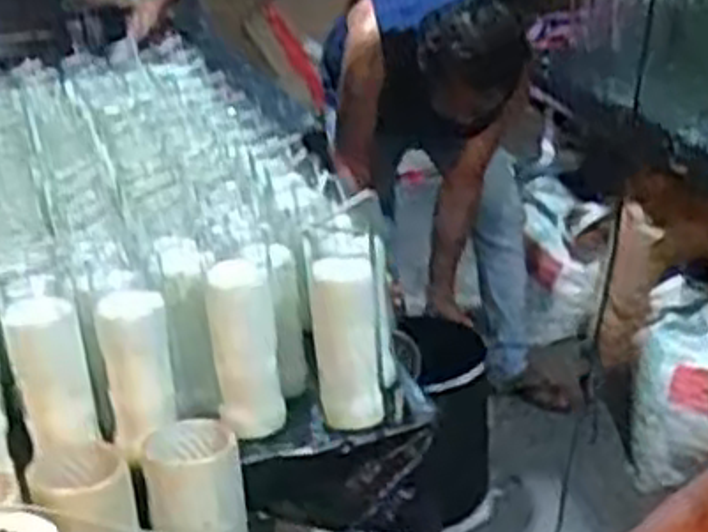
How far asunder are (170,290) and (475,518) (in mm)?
1312

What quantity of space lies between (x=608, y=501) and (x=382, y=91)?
3.172 feet

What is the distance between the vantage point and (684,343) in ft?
8.329

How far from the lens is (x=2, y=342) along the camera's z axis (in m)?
1.142

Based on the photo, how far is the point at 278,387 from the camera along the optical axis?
122.3 cm

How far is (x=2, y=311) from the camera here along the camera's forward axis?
110.5 cm

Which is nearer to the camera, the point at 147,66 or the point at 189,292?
the point at 189,292

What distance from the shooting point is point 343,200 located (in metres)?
1.255

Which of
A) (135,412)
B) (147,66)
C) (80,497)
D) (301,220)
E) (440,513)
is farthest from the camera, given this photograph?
(440,513)

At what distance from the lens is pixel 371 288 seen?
116.7 centimetres

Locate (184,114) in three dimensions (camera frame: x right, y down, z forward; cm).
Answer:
(-24.8, -22.1, 172.1)

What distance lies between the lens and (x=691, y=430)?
2.463 meters

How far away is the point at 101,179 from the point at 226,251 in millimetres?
338

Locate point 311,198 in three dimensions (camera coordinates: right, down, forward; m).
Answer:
(-0.050, -0.078, 1.366)

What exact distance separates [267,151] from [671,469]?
52.71 inches

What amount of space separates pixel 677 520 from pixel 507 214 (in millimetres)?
2498

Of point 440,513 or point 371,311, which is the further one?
point 440,513

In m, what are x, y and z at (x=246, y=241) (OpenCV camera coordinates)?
(-0.112, -0.025, 1.220)

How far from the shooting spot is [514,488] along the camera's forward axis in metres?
2.414

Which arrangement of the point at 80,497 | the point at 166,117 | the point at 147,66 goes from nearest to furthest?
1. the point at 80,497
2. the point at 166,117
3. the point at 147,66

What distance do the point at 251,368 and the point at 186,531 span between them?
0.206m

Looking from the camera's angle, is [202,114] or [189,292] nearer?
[189,292]

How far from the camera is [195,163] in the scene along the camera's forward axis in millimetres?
1476
